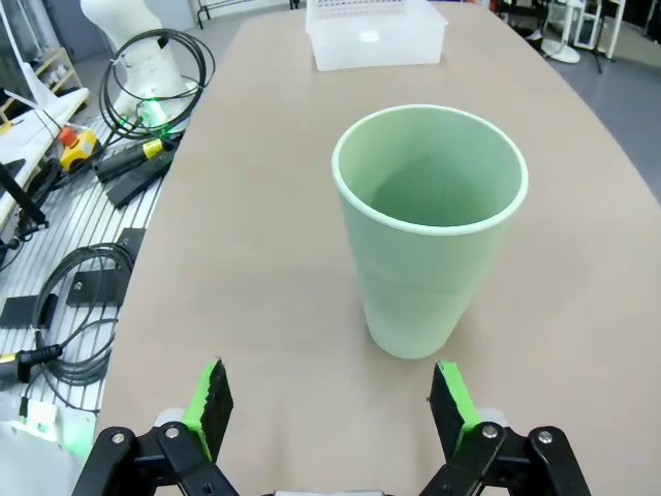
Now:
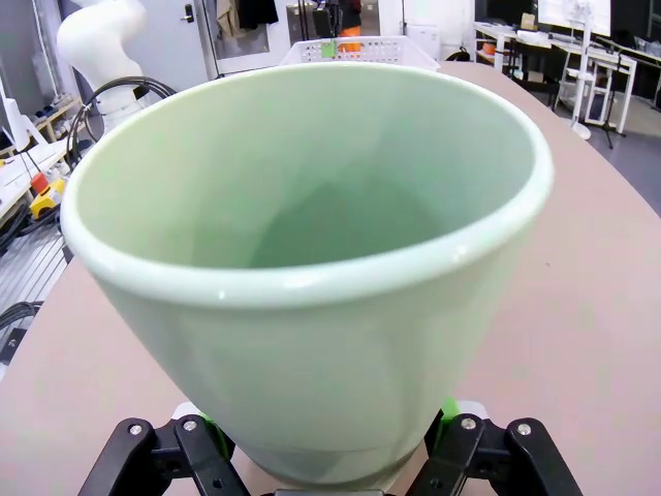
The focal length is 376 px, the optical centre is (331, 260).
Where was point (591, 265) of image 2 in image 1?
[569, 186]
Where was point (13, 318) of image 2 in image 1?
[74, 264]
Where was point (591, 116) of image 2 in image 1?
[580, 40]
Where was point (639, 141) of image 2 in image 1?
[629, 67]
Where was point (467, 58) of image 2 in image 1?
out of view
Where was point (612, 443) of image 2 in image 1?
[585, 305]
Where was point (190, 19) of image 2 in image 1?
out of view
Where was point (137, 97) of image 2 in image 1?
[161, 47]
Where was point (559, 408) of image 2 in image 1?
[548, 280]
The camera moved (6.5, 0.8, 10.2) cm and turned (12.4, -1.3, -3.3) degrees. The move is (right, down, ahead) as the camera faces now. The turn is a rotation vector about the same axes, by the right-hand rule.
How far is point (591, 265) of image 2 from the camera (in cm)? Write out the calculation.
In image 1: (569, 186)
Lens distortion: too large to triangulate
Depth by eye ~ 24.5 cm
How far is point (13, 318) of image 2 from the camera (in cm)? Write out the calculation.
In image 1: (74, 264)
Lens distortion: too large to triangulate
Depth by eye ~ 42.0 cm
